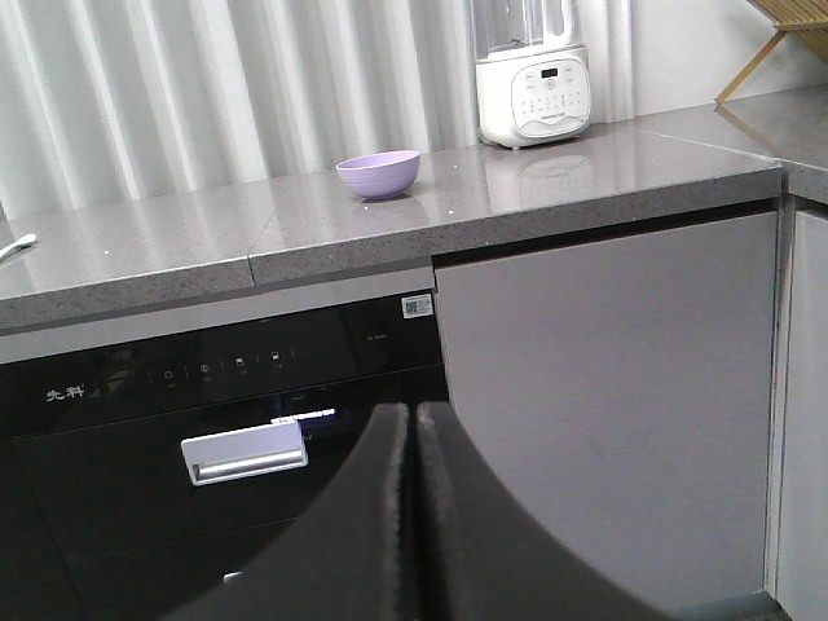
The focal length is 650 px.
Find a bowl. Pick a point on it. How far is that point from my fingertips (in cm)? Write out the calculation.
Where the fingertips would meet: pixel (414, 455), depth ≈ 12.0 cm
Bowl: pixel (378, 175), depth ≈ 96.6 cm
Ahead = object depth − fingertip depth = 96.6 − 12.0 = 84.6 cm
Right of the fingertips ≈ -5.4 cm
Down from the fingertips ≈ -20.6 cm
Straight-line distance = √(ahead² + right² + down²) = √(84.6² + (-5.4)² + (-20.6)²) = 87.2 cm
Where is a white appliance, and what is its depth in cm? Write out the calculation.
Position in the image: (531, 67)
Edges: (476, 74), (587, 68)
Size in pixels = √((587 − 476)² + (74 − 68)²) = 111 px
True size ≈ 21.4 cm
Distance = focal length × true size ÷ size in pixels = 650 × 21.4 ÷ 111 = 125.3 cm
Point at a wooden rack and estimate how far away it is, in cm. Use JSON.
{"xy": [809, 29], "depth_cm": 122.4}
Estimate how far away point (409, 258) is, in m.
0.830
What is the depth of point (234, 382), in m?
0.886
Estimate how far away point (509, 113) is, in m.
1.217
